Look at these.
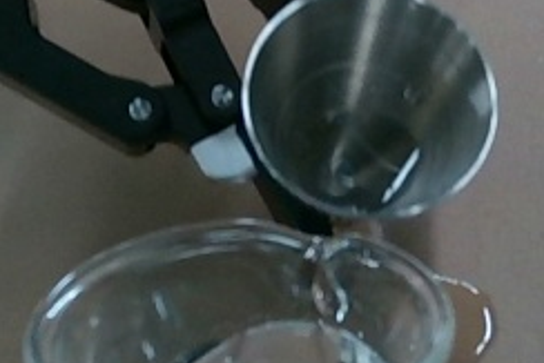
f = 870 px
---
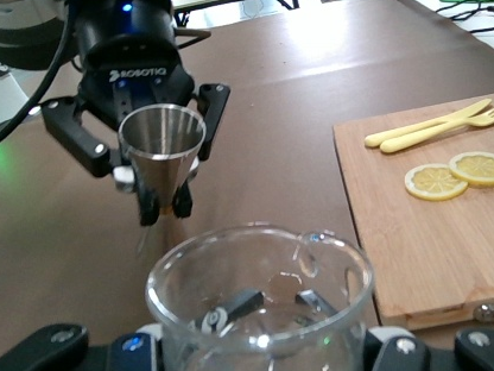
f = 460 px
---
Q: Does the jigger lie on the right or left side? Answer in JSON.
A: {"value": "left"}
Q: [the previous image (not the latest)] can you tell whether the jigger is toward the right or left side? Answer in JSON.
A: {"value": "right"}
